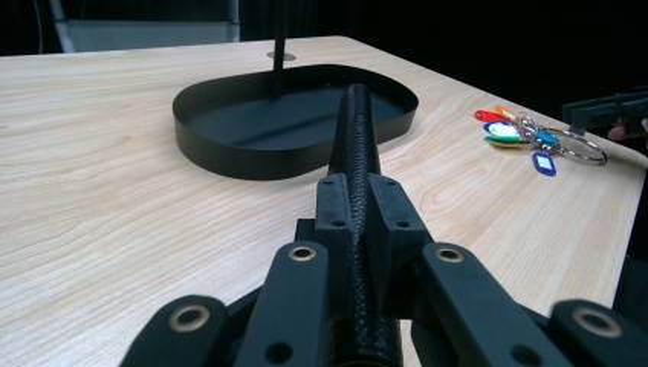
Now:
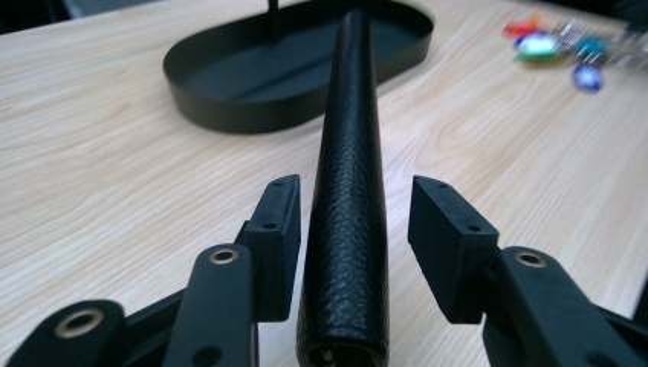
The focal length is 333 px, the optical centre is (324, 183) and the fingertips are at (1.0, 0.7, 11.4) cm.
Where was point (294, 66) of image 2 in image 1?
[291, 122]
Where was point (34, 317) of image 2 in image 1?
[8, 345]
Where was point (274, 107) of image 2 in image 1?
[273, 157]
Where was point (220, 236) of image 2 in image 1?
[217, 273]
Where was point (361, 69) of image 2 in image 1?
[367, 133]
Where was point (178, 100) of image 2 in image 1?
[180, 138]
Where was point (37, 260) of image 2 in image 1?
[18, 284]
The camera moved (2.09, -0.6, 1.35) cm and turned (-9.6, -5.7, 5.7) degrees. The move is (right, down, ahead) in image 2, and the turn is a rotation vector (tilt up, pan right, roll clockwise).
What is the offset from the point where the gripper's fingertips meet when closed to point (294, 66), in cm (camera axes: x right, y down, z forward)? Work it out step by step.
Same point in image 1: (291, 122)
Lens distortion: small
With the camera's turn undone = (291, 122) rotated by (9.6, 5.7, -5.7) degrees = (315, 65)
Disparity in x = 315 - 294 = 21 px
Pixels from centre = 315 - 324 = -9 px
Depth = (focal length * move right - pixels from centre * move ahead) / disparity = (333 * 2.09 - (-9) * 1.35) / 21 = (695.97 - (-12.15)) / 21 = 708.12 / 21 = 33.7 cm
Right of the camera = (x - centre x) * depth / focal length = (294 - 324) * 33.7 / 333 = -3.0 cm
Down from the camera = (y - centre y) * depth / focal length = (66 - 183) * 33.7 / 333 = -11.8 cm
Offset = (right, down, depth) - fingertips = (-3.0, -11.8, 33.7) - (1.0, 0.7, 11.4) = (-4.0, -12.5, 22.3) cm
Would the fingertips close on that exact spot? no
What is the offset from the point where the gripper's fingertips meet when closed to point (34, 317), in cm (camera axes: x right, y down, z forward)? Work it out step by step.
Same point in image 1: (8, 345)
Lens distortion: small
With the camera's turn undone = (8, 345) rotated by (9.6, 5.7, -5.7) degrees = (95, 295)
Disparity in x = 95 - 34 = 61 px
Pixels from centre = 95 - 324 = -229 px
Depth = (focal length * move right - pixels from centre * move ahead) / disparity = (333 * 2.09 - (-229) * 1.35) / 61 = (695.97 - (-309.15)) / 61 = 1005.12 / 61 = 16.5 cm
Right of the camera = (x - centre x) * depth / focal length = (34 - 324) * 16.5 / 333 = -14.4 cm
Down from the camera = (y - centre y) * depth / focal length = (317 - 183) * 16.5 / 333 = 6.6 cm
Offset = (right, down, depth) - fingertips = (-14.4, 6.6, 16.5) - (1.0, 0.7, 11.4) = (-15.4, 5.9, 5.1) cm
Would the fingertips close on that exact spot? no
